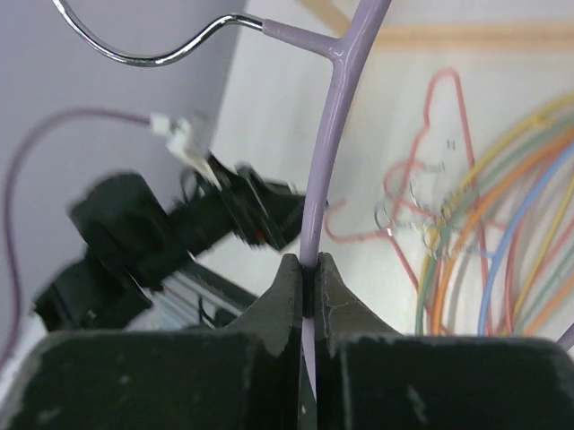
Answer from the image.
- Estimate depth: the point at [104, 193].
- Its depth is about 13.5 inches.
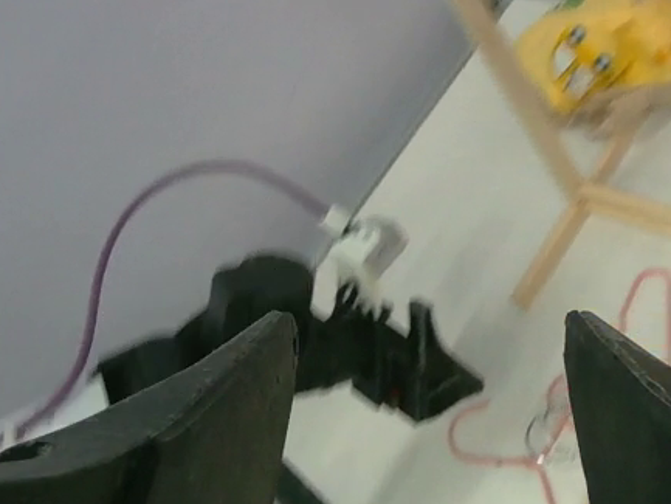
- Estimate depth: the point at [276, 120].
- Its depth is about 35.2 inches.
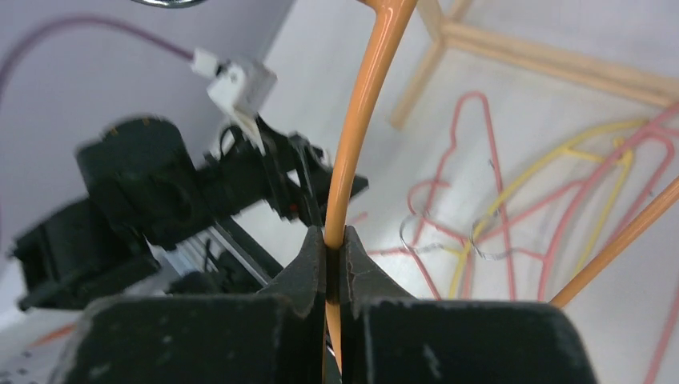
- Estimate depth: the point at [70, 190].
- Its depth is about 23.3 inches.
